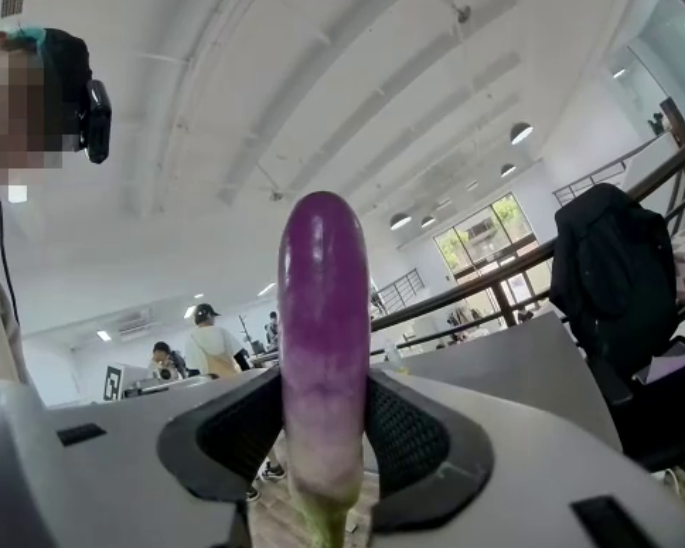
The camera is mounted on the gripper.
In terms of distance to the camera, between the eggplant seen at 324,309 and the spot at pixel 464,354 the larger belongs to the spot at pixel 464,354.
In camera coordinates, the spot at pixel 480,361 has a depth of 0.83 m.
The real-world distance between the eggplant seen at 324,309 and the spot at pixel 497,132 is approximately 7.39 m.
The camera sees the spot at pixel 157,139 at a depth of 1.56 m.
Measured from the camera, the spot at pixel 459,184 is 6.22 m away.
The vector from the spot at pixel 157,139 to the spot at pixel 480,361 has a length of 3.20 m.
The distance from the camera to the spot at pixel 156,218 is 2.52 m.
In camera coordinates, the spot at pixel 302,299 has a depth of 0.09 m.
